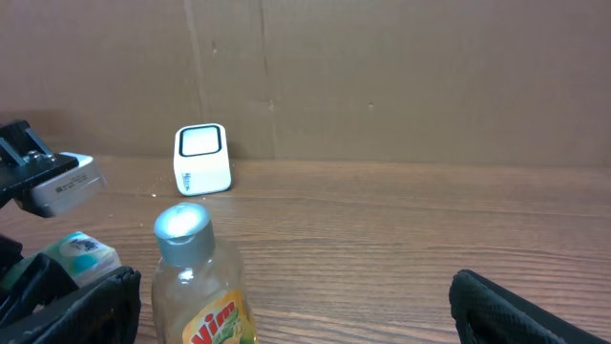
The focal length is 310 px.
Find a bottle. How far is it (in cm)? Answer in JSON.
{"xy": [202, 313], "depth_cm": 17.9}
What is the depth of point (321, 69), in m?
0.564
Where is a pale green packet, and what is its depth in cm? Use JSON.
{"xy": [88, 258], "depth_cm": 22.3}
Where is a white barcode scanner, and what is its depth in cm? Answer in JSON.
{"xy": [202, 171], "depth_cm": 51.0}
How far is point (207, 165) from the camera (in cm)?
51.1
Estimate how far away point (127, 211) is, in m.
0.489
